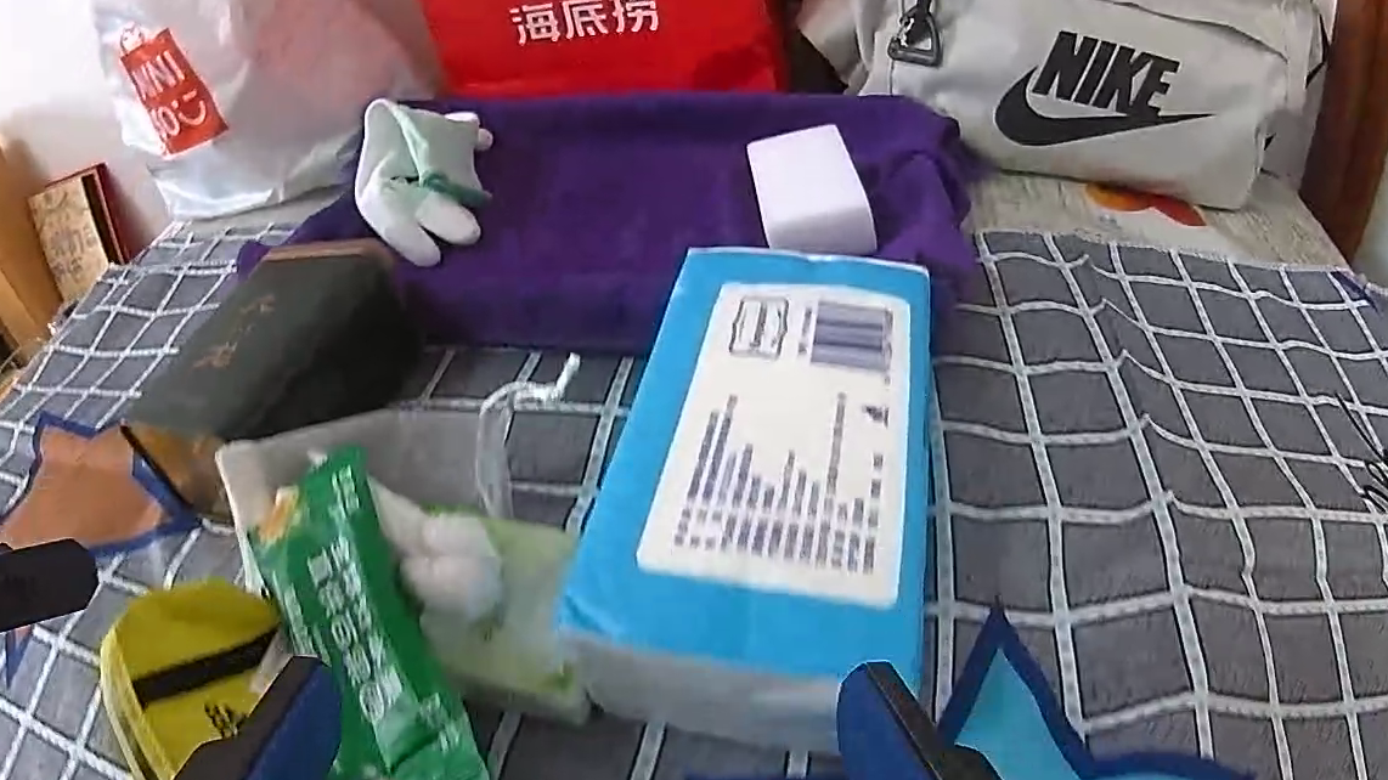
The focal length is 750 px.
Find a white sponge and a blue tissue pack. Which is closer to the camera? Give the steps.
White sponge: pixel (807, 191), depth ≈ 32.0 cm
Blue tissue pack: pixel (771, 482), depth ≈ 19.0 cm
Compare the depths: 19.0 < 32.0
Closer: blue tissue pack
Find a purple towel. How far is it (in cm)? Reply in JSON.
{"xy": [673, 191], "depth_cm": 39.8}
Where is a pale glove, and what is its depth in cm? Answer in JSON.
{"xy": [412, 179], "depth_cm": 39.0}
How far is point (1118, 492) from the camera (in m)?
0.222
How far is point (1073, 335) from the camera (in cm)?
27.7
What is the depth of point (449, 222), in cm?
38.8
